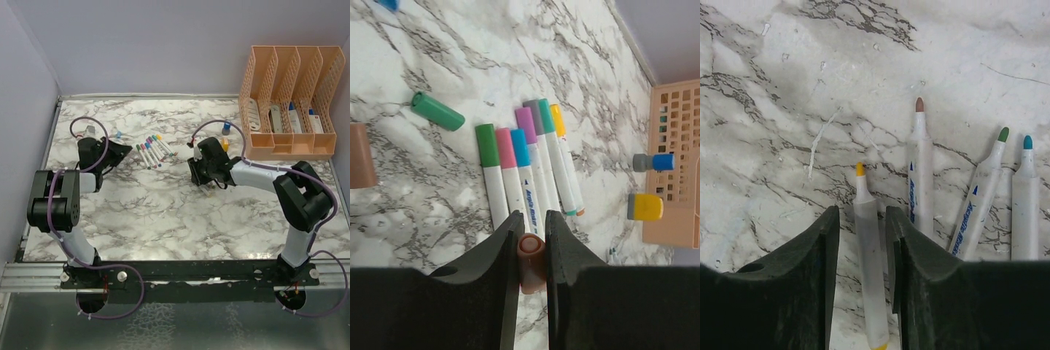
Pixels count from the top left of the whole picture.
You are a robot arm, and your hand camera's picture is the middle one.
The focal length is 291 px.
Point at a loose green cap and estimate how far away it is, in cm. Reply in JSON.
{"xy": [436, 110], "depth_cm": 16.9}
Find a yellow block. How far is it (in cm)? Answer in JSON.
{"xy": [644, 207], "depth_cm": 46.3}
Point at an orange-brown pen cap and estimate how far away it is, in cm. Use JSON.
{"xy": [531, 258], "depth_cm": 12.0}
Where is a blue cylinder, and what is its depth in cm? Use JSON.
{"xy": [656, 162], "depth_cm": 47.8}
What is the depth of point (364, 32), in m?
0.14
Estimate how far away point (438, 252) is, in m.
0.18
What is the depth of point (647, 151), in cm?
57.0
